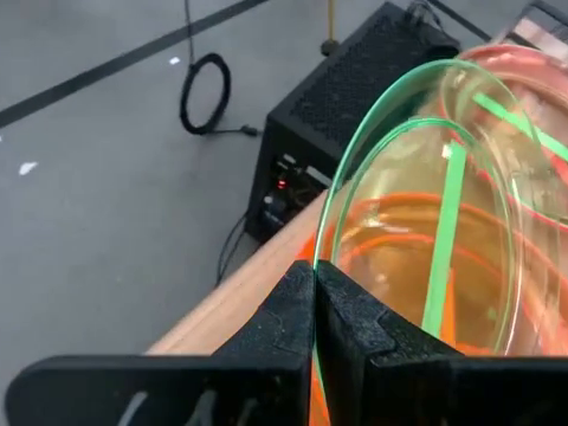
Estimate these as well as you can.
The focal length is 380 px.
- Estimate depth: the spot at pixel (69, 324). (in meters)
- Depth: 0.968 m.
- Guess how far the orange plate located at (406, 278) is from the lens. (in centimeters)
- Looks like 15.6 cm.
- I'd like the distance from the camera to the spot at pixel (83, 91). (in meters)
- Looks like 1.320 m.
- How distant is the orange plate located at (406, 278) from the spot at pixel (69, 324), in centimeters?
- Estimated: 104.4 cm.
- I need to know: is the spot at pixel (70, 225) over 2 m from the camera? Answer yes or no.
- No
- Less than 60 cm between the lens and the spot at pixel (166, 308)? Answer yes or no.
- No
